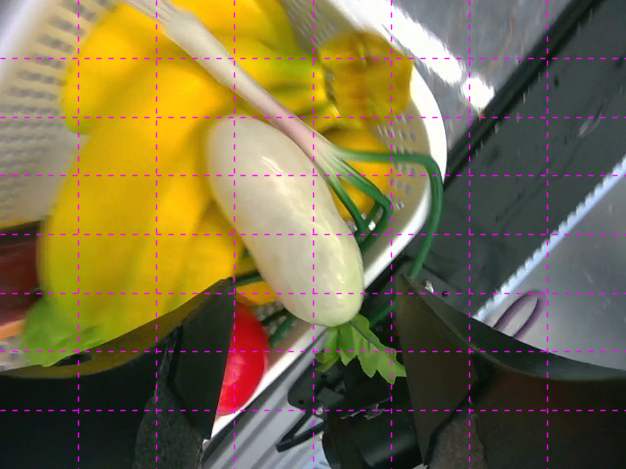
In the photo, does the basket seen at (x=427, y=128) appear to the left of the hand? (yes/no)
no
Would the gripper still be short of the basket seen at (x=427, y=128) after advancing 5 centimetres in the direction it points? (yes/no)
yes
